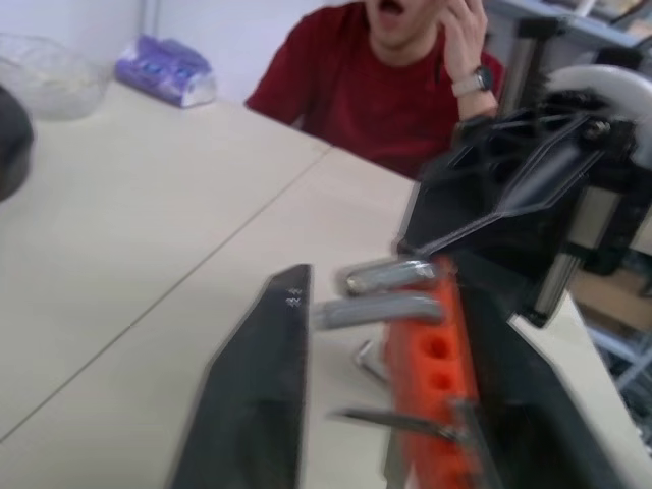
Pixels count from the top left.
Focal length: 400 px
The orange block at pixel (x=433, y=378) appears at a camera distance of 67 millimetres.
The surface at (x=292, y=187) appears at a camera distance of 490 millimetres.
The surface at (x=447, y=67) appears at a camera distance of 663 millimetres.
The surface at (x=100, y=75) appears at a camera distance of 467 millimetres.
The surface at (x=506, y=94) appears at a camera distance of 115 millimetres.
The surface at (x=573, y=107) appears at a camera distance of 117 millimetres.
